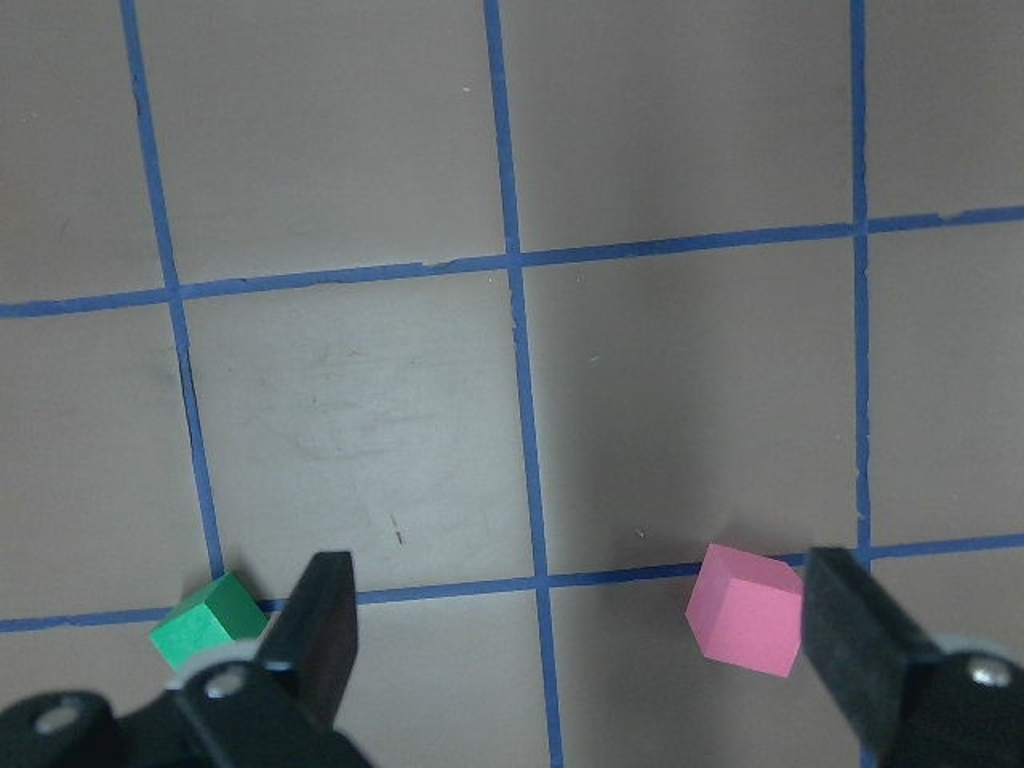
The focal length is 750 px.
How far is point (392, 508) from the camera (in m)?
0.548
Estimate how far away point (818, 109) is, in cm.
49.7
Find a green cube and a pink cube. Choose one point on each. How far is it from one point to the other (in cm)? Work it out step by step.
Green cube: at (207, 623), depth ≈ 51.1 cm
Pink cube: at (748, 608), depth ≈ 49.1 cm
Offset in the image plane ≈ 36.4 cm
Depth offset = 51.1 - 49.1 = 2.0 cm
Total distance = √(offset in the image plane² + depth offset²) = √(36.4² + 2.0²) = 36.5 cm
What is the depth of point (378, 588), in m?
0.559
